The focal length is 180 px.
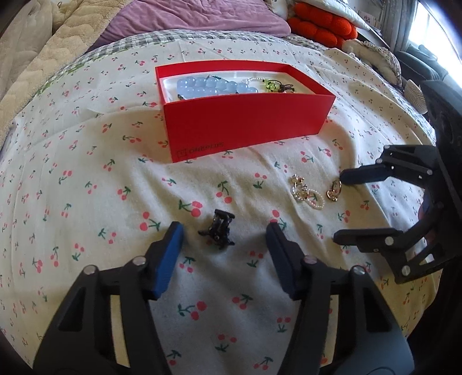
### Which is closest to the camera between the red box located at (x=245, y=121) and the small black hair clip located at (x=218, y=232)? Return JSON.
{"estimate": "small black hair clip"}

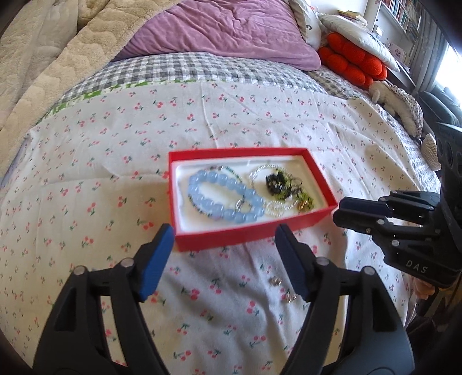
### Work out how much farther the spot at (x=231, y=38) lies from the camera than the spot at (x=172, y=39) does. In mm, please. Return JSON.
{"estimate_mm": 59}

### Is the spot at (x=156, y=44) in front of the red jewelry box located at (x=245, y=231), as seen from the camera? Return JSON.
{"estimate": false}

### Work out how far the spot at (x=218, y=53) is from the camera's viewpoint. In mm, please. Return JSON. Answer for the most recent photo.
{"estimate_mm": 448}

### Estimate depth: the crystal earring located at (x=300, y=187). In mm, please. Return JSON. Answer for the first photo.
{"estimate_mm": 144}

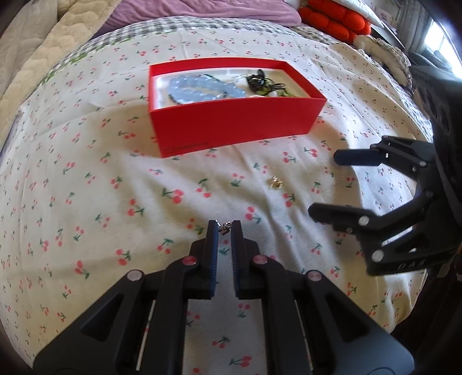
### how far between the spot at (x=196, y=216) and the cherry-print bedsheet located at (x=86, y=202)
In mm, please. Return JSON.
{"estimate_mm": 105}

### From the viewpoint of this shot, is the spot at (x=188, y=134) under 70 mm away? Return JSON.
{"estimate": false}

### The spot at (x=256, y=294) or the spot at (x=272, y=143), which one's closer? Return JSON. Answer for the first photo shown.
{"estimate": "spot at (x=256, y=294)"}

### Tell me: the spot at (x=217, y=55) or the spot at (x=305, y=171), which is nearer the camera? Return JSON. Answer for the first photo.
{"estimate": "spot at (x=305, y=171)"}

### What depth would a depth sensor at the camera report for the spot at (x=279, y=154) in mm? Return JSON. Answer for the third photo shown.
{"estimate_mm": 176}

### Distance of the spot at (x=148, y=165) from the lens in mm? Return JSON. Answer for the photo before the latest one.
{"estimate_mm": 223}

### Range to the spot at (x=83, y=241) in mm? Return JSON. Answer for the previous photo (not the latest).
{"estimate_mm": 149}

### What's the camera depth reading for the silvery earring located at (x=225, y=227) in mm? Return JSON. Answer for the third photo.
{"estimate_mm": 138}

